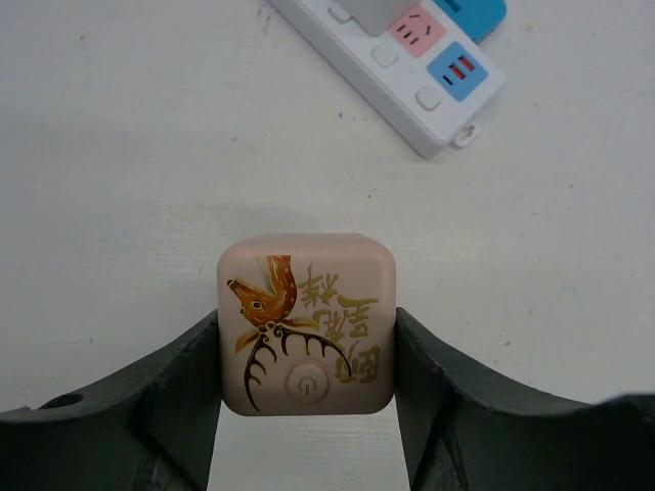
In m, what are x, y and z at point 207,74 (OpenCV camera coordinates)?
(-0.089, -0.123, 0.279)

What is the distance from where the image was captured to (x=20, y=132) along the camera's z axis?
0.255m

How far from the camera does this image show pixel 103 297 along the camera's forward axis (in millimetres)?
249

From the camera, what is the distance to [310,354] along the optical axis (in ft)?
0.399

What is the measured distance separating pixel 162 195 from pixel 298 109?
0.111m

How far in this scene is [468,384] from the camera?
0.260 feet

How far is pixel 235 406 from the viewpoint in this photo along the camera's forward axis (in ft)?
0.403

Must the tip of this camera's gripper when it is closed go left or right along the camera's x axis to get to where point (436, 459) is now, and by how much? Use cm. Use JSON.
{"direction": "right", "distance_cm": 3.1}

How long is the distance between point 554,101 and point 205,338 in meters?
0.328

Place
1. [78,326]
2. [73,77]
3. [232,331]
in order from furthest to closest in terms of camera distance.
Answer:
1. [73,77]
2. [78,326]
3. [232,331]

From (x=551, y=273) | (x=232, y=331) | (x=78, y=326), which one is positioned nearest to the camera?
(x=232, y=331)

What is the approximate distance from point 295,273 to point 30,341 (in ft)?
0.705

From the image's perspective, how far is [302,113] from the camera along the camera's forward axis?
0.934 feet

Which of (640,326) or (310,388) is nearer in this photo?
(310,388)

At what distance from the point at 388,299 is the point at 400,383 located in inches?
1.10

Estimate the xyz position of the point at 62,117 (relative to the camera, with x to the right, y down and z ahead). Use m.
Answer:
(-0.179, -0.087, 0.261)

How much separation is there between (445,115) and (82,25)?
0.840ft

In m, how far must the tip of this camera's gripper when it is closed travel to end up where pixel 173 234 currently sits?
0.152

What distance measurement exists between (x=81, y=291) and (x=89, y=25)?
7.18 inches

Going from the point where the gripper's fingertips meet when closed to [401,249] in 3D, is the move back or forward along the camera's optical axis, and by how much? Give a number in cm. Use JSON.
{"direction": "forward", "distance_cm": 13.4}

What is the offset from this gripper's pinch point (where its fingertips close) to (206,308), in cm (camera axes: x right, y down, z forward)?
(-7.4, 1.4, 10.9)

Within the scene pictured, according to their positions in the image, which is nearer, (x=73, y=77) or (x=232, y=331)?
(x=232, y=331)

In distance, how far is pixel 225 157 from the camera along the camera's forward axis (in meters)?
0.273

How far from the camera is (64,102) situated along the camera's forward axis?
26.2 cm

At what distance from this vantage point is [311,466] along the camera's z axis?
0.253 meters

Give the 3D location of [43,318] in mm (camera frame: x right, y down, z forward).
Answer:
(-179, 43, 242)
